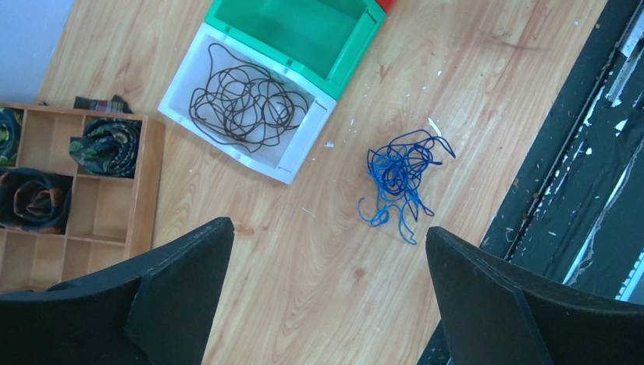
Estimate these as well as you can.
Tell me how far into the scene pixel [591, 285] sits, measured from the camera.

~37.6 cm

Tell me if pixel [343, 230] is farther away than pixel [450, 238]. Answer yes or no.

Yes

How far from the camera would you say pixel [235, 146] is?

~40.1 cm

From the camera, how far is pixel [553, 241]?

~39.0 cm

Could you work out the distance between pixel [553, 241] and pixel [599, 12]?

~27.4 cm

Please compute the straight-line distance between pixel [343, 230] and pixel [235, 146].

~17.4 cm

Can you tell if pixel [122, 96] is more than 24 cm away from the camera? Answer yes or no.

Yes

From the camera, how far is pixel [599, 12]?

~38.6 cm

